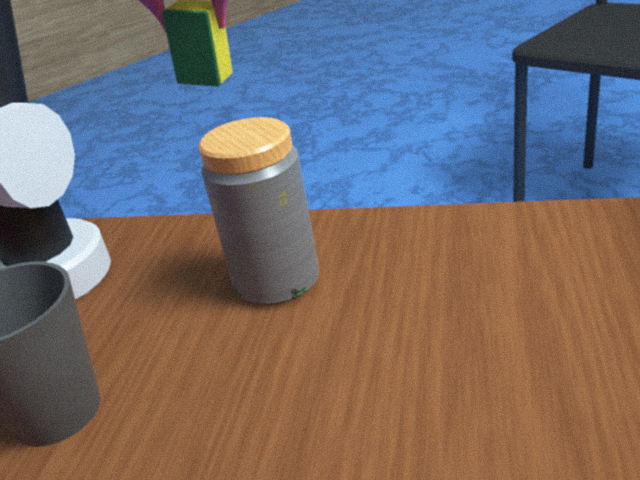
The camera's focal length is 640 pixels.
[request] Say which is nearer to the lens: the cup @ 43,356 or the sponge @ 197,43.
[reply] The cup is in front.
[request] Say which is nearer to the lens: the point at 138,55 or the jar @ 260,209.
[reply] The jar @ 260,209 is in front.
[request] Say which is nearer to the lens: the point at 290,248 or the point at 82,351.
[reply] The point at 82,351 is in front.
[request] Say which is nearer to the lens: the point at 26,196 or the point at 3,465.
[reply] The point at 3,465 is in front.
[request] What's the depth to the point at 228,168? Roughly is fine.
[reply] That's 16 inches.
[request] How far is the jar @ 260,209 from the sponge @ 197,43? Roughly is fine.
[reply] ~14 inches
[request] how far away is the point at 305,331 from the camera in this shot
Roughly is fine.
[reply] Maybe 18 inches.
